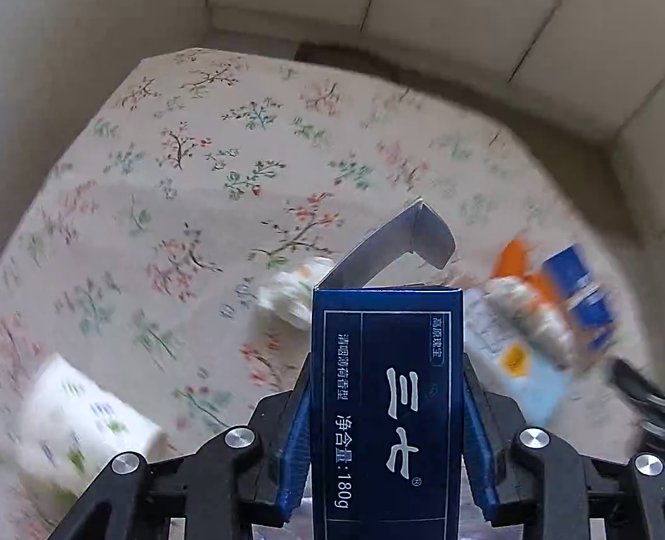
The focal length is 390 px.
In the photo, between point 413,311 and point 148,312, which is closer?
point 413,311

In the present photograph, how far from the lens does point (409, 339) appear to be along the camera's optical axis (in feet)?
0.319

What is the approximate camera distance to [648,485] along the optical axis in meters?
0.049

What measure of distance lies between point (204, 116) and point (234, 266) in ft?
0.520

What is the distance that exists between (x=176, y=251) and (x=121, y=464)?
21.8 cm

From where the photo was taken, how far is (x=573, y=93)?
0.827 m

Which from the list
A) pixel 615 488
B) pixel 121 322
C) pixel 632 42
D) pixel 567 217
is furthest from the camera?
pixel 632 42

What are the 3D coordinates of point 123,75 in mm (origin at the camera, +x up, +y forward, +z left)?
(339, 562, 384)

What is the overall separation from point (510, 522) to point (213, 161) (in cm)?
31.3

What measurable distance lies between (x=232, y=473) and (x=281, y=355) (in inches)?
7.18

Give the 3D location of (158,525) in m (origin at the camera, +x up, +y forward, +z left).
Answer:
(-0.054, 0.066, 0.040)

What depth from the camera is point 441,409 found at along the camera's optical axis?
93 mm

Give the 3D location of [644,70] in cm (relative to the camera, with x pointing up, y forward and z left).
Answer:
(54.1, 68.2, -79.7)

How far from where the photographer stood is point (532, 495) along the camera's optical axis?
59 mm

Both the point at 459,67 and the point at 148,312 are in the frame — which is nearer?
the point at 148,312

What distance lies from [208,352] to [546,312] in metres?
0.232

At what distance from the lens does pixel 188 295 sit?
258mm

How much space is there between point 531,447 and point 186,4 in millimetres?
945

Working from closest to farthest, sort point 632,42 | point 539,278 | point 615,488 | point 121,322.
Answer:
point 615,488, point 121,322, point 539,278, point 632,42

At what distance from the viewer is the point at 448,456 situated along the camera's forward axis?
90 millimetres

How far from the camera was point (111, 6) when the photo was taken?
0.428m

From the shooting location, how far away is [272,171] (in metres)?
0.309

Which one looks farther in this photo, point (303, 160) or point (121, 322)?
point (303, 160)
